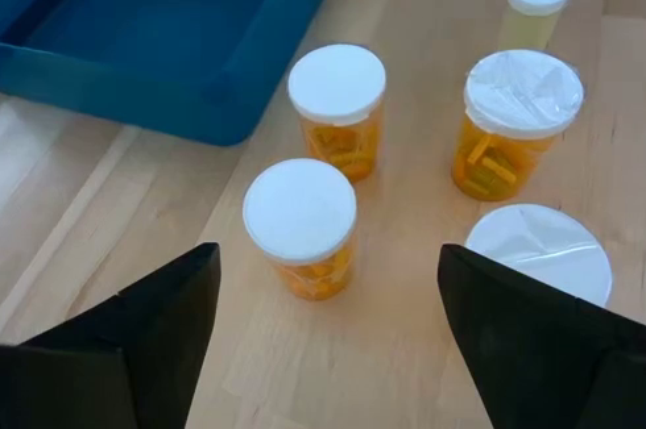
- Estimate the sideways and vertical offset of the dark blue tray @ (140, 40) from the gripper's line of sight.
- 13.1 centimeters to the left, 5.7 centimeters up
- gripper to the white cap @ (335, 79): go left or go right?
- right
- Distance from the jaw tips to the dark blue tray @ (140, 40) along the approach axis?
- ~27.0 centimeters
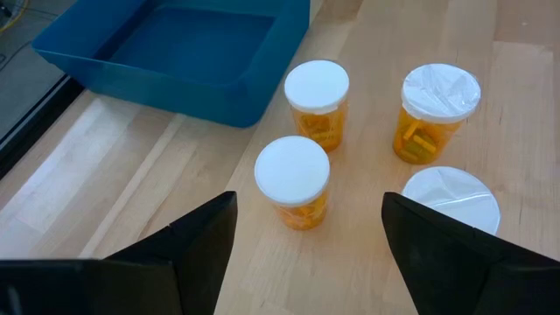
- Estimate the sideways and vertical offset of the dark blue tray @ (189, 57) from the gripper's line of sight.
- 12.5 centimeters to the left, 5.6 centimeters up
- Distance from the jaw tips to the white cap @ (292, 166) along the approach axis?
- ~6.1 centimeters
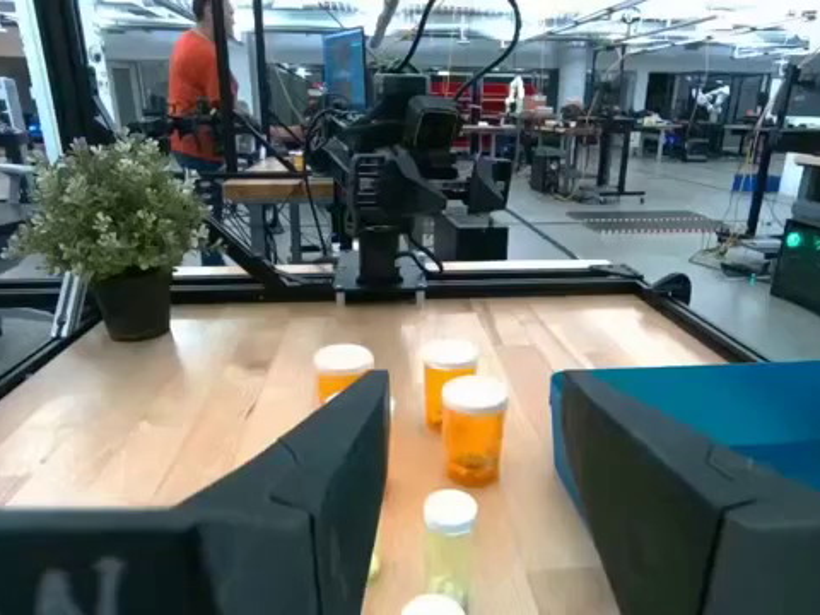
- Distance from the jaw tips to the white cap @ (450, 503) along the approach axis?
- ~13.3 centimeters
